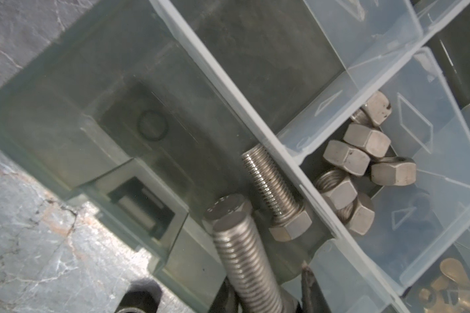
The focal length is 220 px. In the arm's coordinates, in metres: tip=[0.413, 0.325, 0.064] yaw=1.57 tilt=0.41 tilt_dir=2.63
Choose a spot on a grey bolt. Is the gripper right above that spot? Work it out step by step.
Grey bolt: at (291, 222)
Going straight down, the gripper lands at: (275, 291)
Error right in the picture ≈ 0.015 m
Error up in the picture ≈ 0.019 m
Picture right, in the arm's axes = (cos(yaw), sin(yaw)) = (cos(1.57), sin(1.57)) = (0.001, 1.000)
Picture up, in the arm's axes = (-sin(yaw), cos(yaw)) = (-1.000, 0.001)
Move = error right × picture right + error up × picture up = 0.015 × (0.001, 1.000) + 0.019 × (-1.000, 0.001) = (-0.019, 0.015) m
New position = tip + move = (0.413, 0.325) + (-0.019, 0.015) = (0.394, 0.340) m
Length of the move = √((-0.019)² + 0.015²) = 0.024 m
Lined up (within 0.02 m)? 0.024 ≥ 0.02, so no
